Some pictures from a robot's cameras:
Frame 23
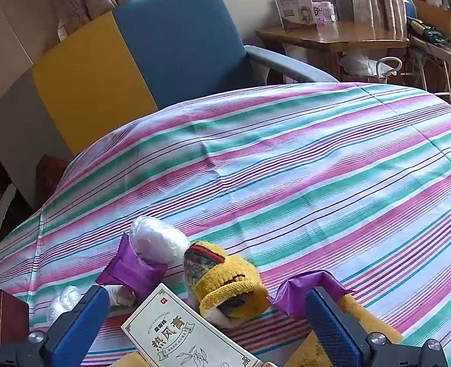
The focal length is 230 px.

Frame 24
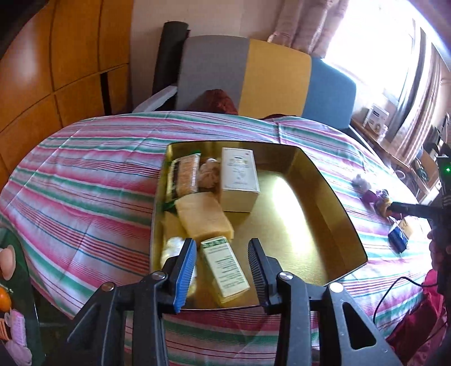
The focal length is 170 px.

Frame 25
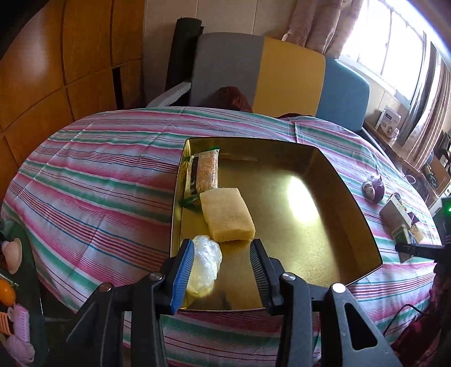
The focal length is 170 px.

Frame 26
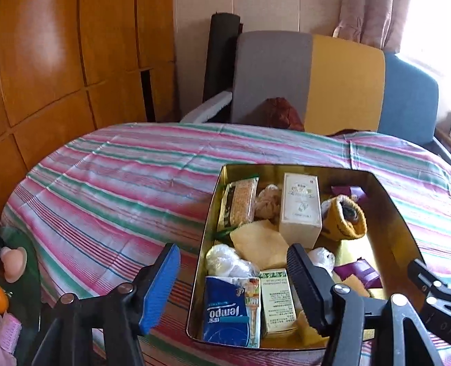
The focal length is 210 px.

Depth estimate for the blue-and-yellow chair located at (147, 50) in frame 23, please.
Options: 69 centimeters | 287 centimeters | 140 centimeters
69 centimeters
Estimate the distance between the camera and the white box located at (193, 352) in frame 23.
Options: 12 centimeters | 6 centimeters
12 centimeters
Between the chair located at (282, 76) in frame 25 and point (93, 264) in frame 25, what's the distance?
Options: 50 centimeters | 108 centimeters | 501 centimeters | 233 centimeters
108 centimeters
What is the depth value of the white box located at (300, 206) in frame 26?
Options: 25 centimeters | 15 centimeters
25 centimeters
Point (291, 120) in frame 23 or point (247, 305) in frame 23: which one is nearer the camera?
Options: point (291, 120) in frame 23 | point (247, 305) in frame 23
point (247, 305) in frame 23
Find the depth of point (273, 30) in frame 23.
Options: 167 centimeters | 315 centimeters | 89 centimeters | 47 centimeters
89 centimeters
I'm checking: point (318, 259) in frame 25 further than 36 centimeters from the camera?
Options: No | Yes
No
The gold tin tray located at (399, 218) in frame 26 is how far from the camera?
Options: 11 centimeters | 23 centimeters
23 centimeters
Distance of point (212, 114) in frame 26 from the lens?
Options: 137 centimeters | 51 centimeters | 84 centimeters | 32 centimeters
84 centimeters
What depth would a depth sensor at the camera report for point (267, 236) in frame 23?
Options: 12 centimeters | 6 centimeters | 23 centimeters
23 centimeters
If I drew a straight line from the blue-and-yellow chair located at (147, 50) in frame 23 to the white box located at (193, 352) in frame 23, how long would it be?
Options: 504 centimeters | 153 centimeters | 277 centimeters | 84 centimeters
84 centimeters
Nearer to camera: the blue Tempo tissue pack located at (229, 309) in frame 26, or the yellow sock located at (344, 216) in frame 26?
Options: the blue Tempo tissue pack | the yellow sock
the blue Tempo tissue pack
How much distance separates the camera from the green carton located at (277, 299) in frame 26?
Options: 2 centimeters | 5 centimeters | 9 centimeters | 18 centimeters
18 centimeters
